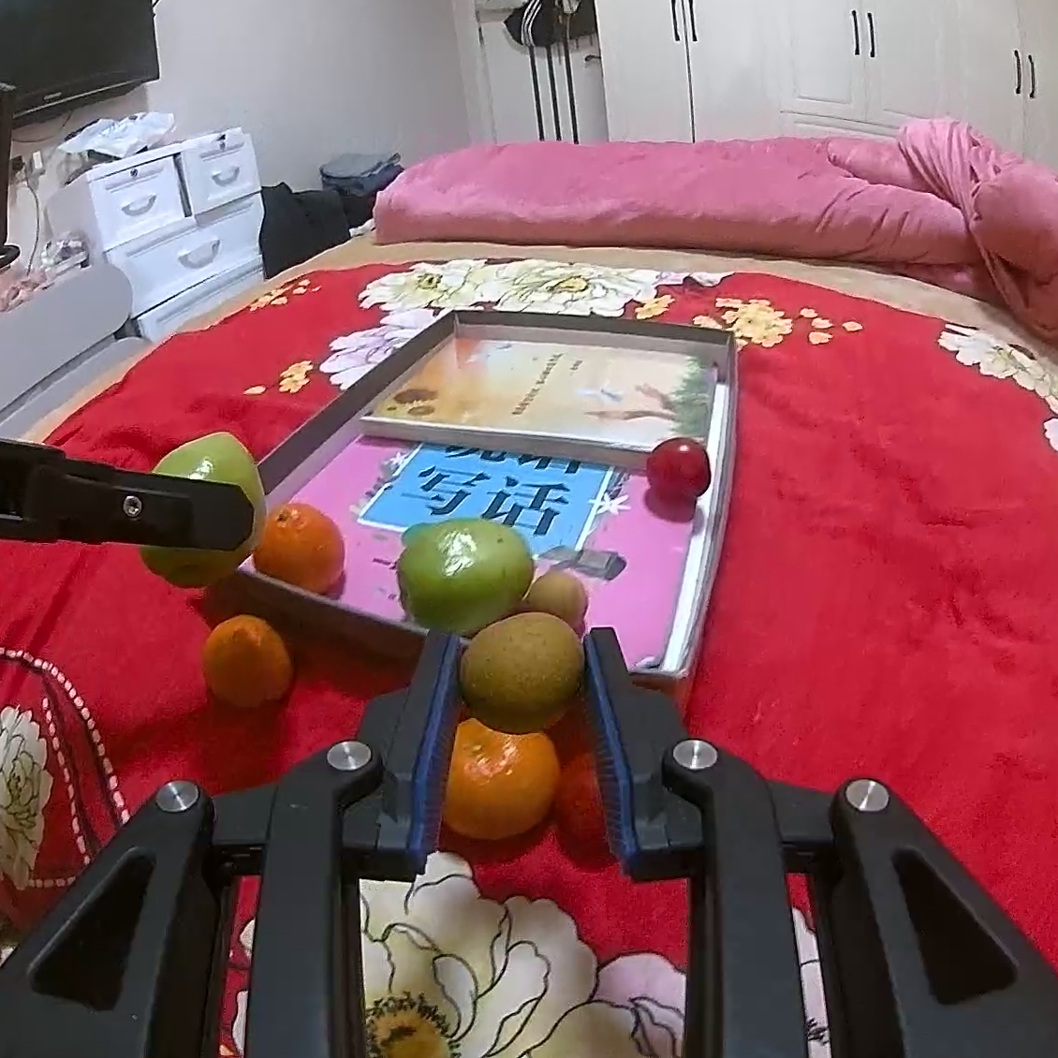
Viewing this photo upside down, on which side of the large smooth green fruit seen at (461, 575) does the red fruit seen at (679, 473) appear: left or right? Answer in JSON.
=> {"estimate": "left"}
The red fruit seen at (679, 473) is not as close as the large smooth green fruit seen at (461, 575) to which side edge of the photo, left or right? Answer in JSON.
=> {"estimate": "left"}
